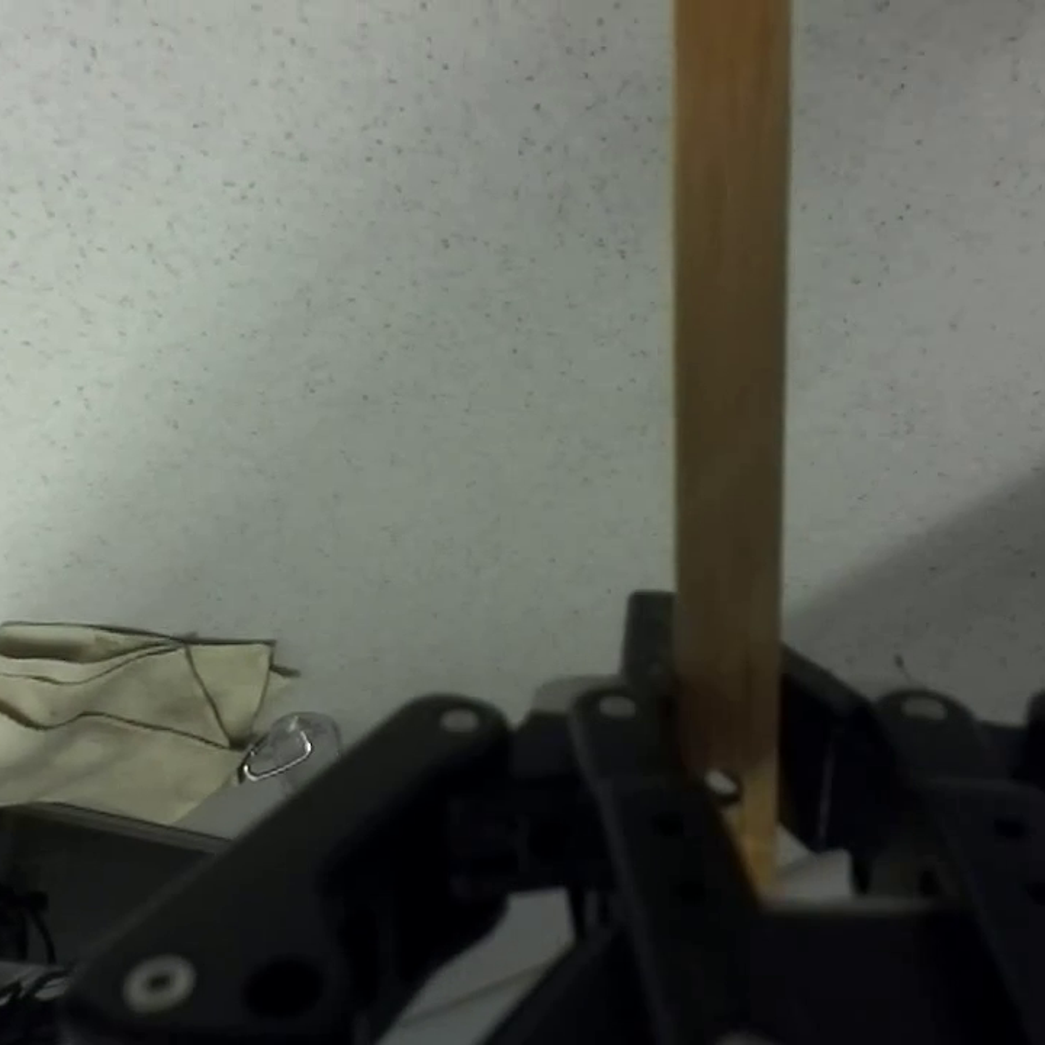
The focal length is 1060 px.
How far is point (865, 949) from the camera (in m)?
0.091
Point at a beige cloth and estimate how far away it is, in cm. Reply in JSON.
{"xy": [100, 713], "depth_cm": 56.0}
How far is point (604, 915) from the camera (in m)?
0.105
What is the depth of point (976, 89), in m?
0.320
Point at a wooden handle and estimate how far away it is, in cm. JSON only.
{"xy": [713, 171], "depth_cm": 11.1}
